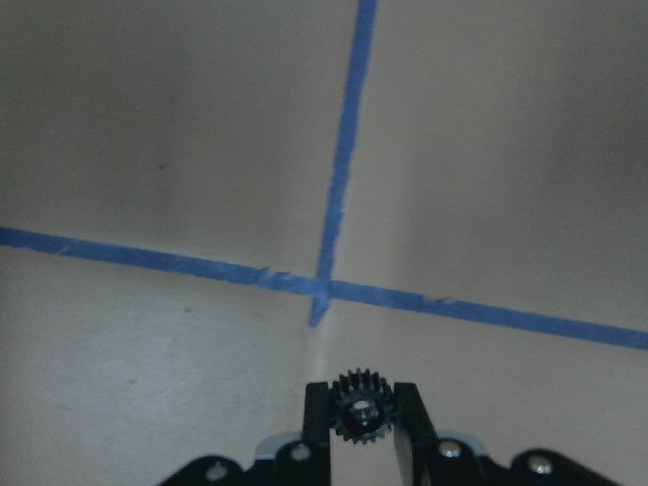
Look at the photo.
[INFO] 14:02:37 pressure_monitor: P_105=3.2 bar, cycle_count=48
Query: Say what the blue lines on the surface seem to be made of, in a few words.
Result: Blue adhesive tape
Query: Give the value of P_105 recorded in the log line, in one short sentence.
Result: The logged value of P_105 is 3.2 bar.
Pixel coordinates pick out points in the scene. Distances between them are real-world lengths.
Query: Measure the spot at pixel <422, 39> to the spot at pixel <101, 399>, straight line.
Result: 259 mm
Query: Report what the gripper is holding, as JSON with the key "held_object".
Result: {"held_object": "small black gear"}
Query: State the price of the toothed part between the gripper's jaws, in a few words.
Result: Can't tell from the photo.
